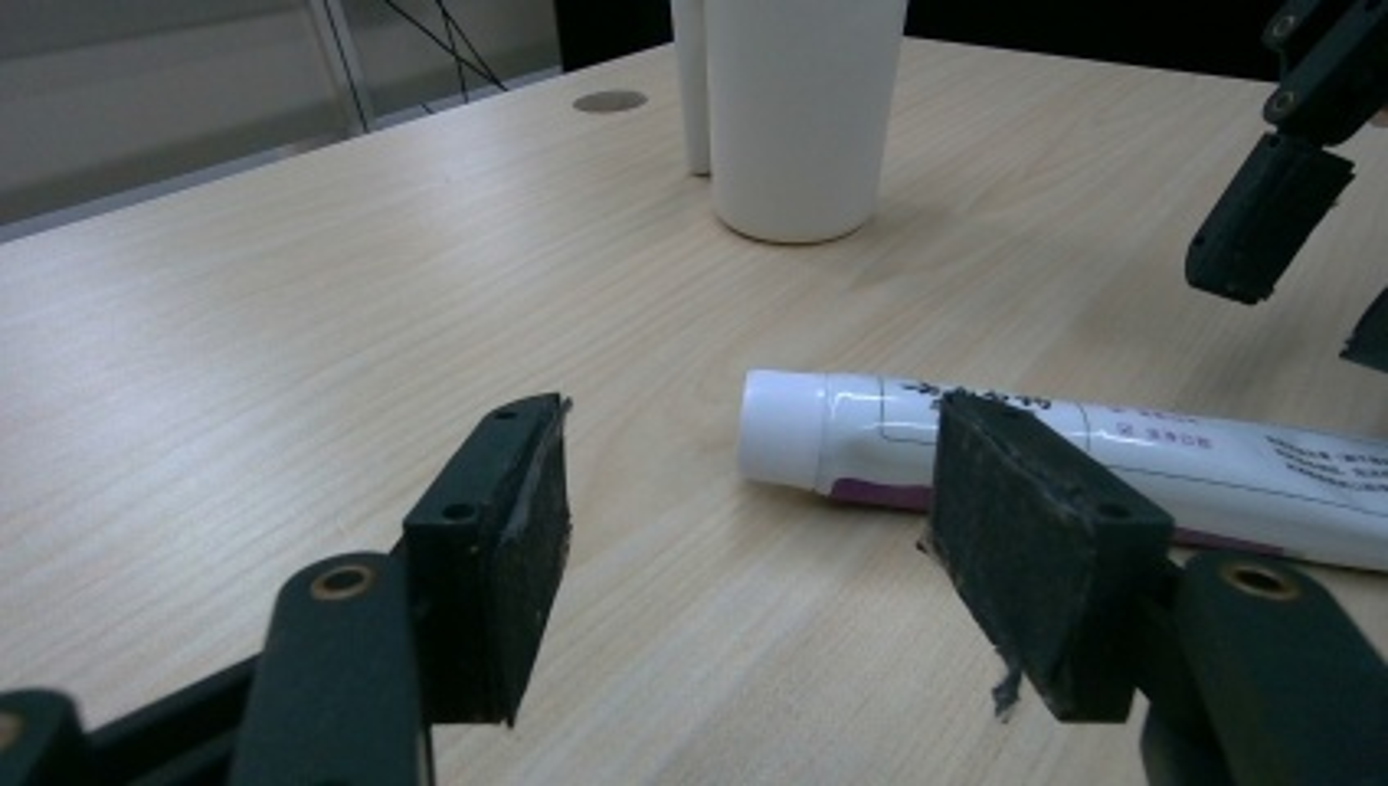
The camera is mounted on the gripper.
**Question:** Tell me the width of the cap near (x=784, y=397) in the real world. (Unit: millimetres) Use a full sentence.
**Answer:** The cap near (x=784, y=397) measures 18 millimetres across.

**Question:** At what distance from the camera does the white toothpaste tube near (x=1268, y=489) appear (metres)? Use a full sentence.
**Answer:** Looking through the camera, the white toothpaste tube near (x=1268, y=489) is about 0.147 metres away.

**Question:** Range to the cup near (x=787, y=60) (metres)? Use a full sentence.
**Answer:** The cup near (x=787, y=60) lies at roughly 0.240 metres from the camera.

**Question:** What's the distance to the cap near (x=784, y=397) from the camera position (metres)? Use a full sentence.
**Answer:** The distance from the camera to the cap near (x=784, y=397) is 0.163 metres.

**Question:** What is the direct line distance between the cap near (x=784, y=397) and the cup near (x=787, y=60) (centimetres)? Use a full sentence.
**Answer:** The segment joining the cap near (x=784, y=397) and the cup near (x=787, y=60) has a length of 13.8 centimetres.

